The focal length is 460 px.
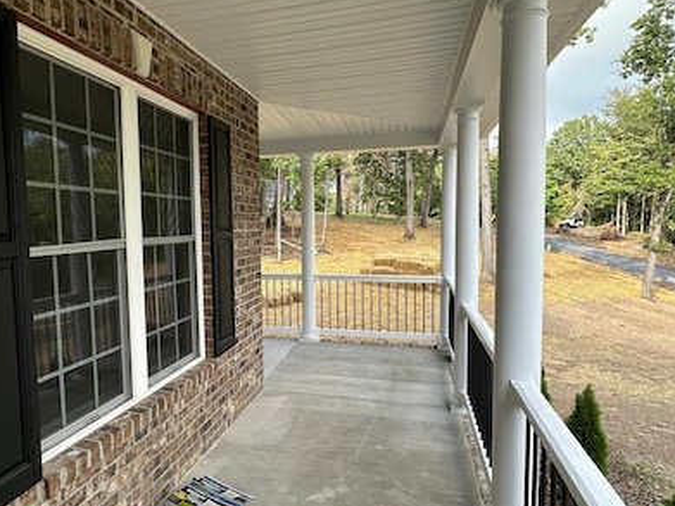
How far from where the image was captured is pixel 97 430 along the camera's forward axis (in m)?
2.18

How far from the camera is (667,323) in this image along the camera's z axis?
11.7m

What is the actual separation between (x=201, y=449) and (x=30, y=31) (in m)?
2.74

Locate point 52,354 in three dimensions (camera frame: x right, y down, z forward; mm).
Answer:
(-1291, 460, 1936)

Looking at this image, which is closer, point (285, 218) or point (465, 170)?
point (465, 170)

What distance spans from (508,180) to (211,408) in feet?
8.54

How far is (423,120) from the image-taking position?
537 centimetres

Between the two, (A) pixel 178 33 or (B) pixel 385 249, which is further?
(B) pixel 385 249

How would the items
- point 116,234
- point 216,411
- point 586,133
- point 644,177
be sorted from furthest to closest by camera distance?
point 586,133 → point 644,177 → point 216,411 → point 116,234

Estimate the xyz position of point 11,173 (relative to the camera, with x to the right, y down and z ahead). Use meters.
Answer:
(-1.17, -0.28, 1.52)

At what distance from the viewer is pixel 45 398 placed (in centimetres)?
190

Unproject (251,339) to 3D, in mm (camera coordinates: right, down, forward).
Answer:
(-841, 821, 4274)

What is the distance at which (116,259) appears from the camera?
7.87 ft

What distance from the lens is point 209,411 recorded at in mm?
3346

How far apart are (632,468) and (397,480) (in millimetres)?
3203

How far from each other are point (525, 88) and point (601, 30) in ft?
42.2

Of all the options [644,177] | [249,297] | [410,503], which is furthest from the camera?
[644,177]

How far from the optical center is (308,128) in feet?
19.4

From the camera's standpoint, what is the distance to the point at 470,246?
14.8ft

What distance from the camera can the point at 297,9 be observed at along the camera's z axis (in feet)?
8.05

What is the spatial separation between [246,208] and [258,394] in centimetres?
184

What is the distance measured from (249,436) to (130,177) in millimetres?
2259
